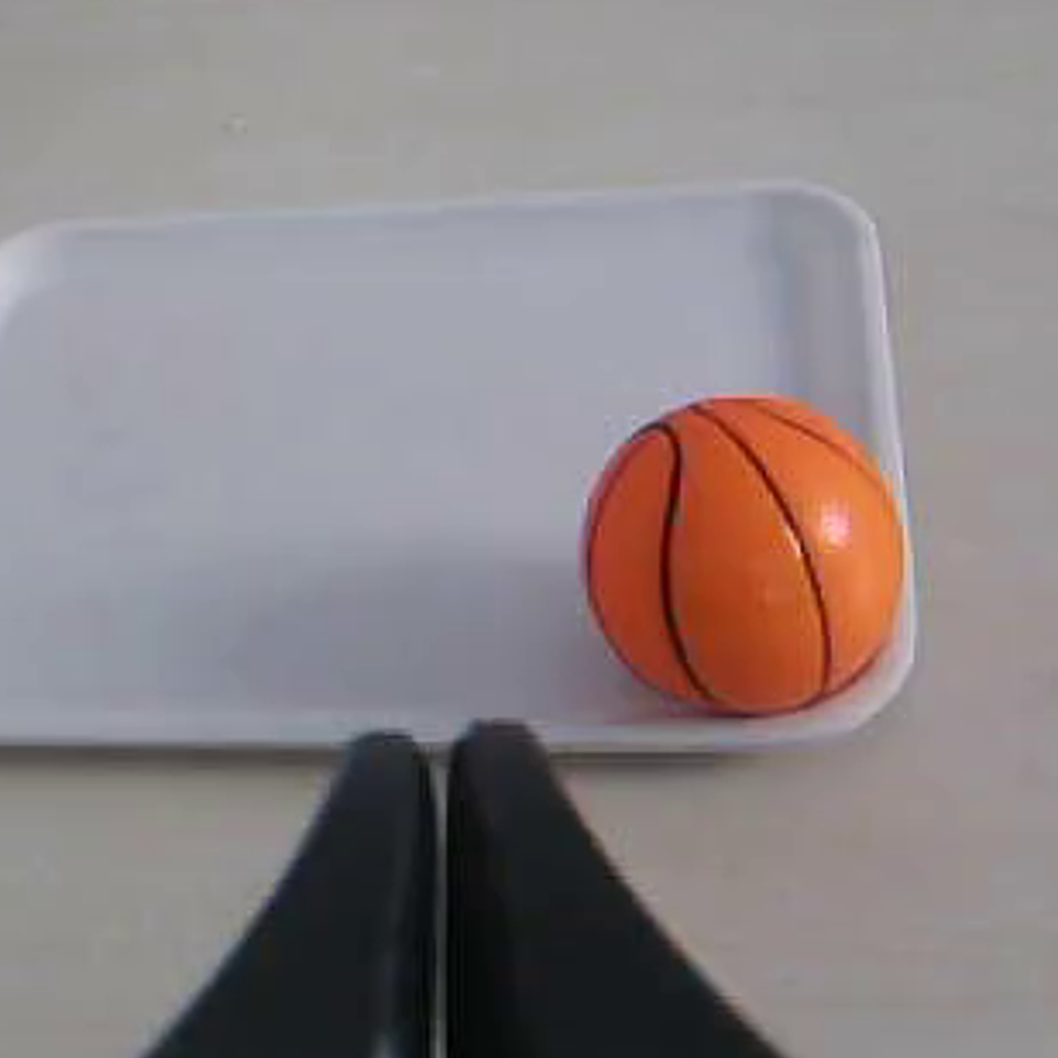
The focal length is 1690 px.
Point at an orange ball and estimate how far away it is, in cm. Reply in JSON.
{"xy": [750, 554], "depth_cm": 29.8}
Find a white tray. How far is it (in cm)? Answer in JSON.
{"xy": [235, 472], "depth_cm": 42.1}
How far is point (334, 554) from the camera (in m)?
0.392
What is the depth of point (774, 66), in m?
0.533
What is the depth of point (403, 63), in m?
0.577
